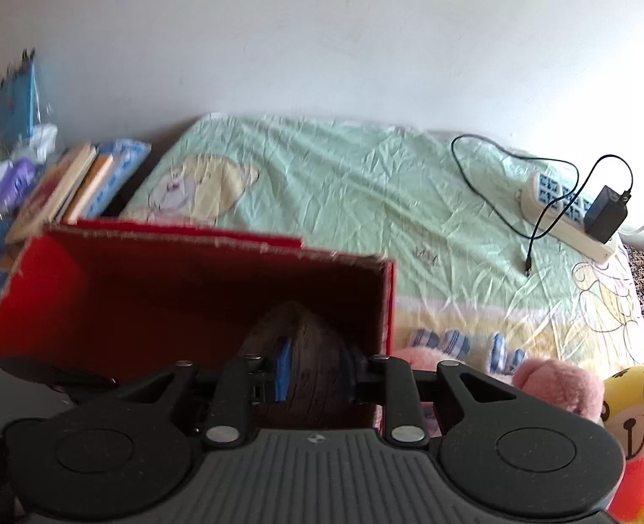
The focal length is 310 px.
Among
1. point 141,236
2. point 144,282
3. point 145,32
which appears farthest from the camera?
point 145,32

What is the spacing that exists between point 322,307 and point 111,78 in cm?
64.0

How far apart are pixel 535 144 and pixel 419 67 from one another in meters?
0.25

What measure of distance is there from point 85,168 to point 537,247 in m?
0.73

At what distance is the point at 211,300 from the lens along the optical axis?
25.4 centimetres

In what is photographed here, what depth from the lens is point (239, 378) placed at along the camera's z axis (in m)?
0.08

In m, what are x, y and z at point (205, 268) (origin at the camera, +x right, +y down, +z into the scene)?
(-0.081, 0.004, 0.210)

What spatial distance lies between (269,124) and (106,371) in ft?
1.44

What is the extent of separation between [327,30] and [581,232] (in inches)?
17.96

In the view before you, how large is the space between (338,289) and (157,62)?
1.787 feet

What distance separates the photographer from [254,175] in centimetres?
41.7

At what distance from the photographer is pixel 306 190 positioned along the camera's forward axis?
398 mm

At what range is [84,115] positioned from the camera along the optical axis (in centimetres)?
53.1

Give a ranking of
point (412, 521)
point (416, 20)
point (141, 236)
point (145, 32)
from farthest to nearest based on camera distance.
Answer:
point (145, 32) → point (416, 20) → point (141, 236) → point (412, 521)

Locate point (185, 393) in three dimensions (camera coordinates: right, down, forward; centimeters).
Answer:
(-3.5, 3.4, 7.0)

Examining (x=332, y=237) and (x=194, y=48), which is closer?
(x=332, y=237)

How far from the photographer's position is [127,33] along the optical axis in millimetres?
379

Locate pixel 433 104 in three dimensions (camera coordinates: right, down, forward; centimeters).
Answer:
(17.9, -25.1, 44.0)

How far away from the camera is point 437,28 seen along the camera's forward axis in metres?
0.34

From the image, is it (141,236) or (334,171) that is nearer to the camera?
(141,236)

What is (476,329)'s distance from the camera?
0.933 ft

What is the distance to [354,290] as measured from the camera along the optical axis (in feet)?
0.65

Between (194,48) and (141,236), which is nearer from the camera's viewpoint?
(141,236)
